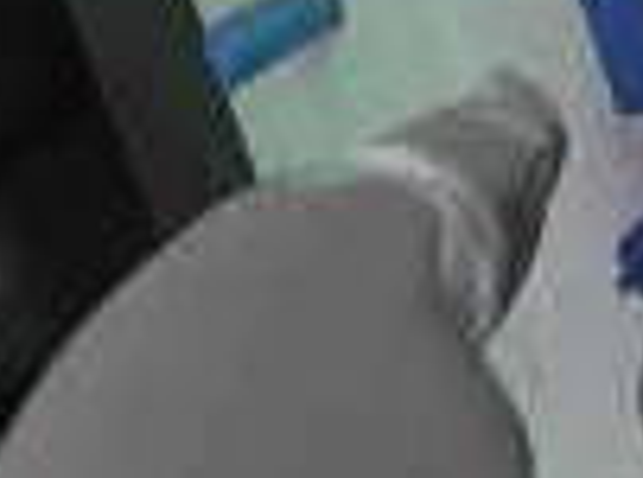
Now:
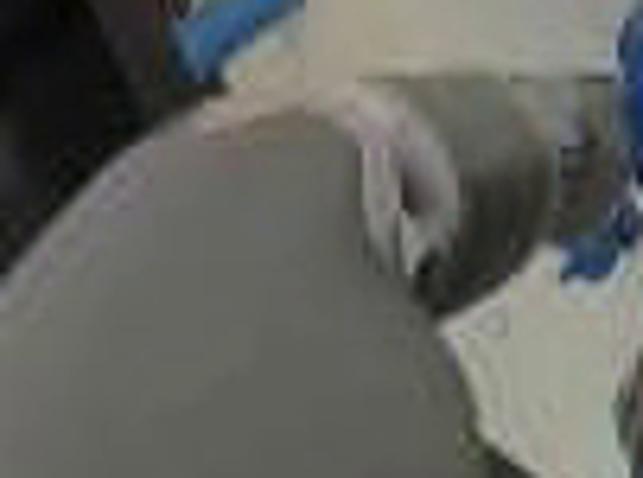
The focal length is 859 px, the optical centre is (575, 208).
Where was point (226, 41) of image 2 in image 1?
[254, 58]
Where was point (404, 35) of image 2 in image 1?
[445, 44]
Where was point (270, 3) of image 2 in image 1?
[303, 23]
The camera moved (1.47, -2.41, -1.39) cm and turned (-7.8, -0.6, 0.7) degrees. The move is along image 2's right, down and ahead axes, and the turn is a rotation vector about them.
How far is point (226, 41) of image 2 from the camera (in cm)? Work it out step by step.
Match in image 1: (254, 58)
Lens distortion: too large to triangulate
Depth ≈ 22.7 cm
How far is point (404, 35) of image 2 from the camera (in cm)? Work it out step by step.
Match in image 1: (445, 44)
Lens distortion: too large to triangulate
Depth ≈ 22.4 cm
